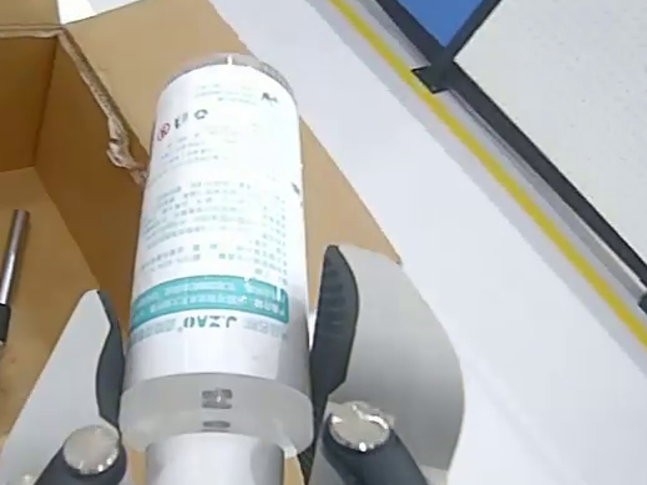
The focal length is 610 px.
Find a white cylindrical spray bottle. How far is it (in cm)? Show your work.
Pixel: (217, 336)
Opposite edges: (126, 372), (307, 372)
Span in the image = 307 − 126 = 181 px
True span ≈ 3.1 cm
Depth = focal length × true span ÷ span in the image = 610 × 3.1 ÷ 181 = 10.4 cm
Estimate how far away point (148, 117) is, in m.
0.443
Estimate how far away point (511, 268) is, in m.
1.890
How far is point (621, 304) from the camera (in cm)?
203.3
